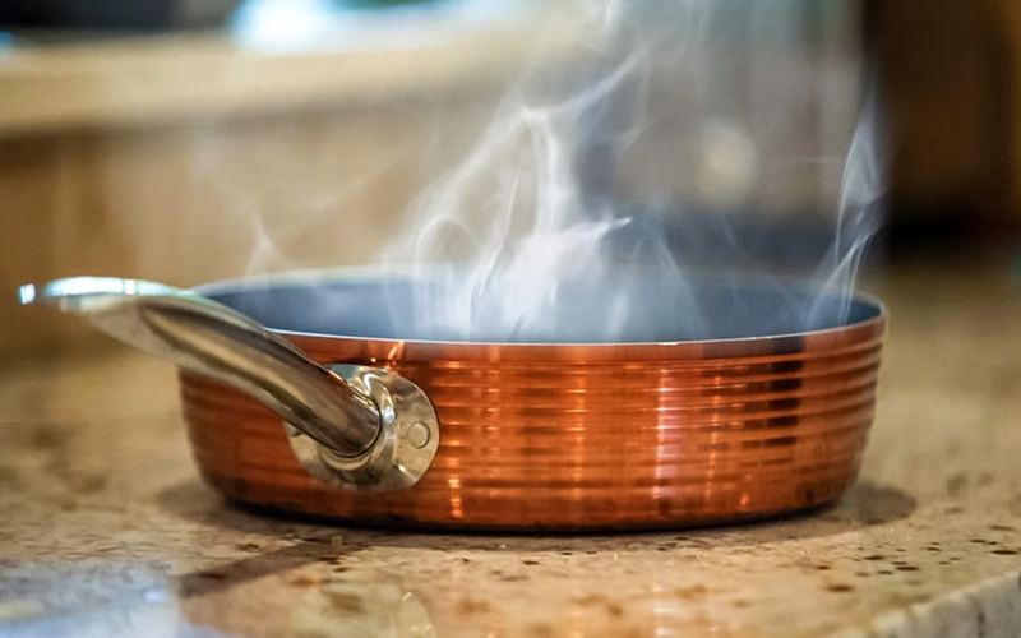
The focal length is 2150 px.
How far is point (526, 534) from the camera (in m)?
0.707
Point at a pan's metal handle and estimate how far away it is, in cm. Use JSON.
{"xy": [269, 373], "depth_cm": 64.1}
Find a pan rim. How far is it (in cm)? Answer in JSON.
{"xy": [701, 276], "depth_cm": 87.3}
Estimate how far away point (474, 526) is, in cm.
69.7
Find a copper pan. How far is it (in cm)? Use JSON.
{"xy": [508, 401], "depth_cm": 67.5}
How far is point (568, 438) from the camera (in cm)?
67.5
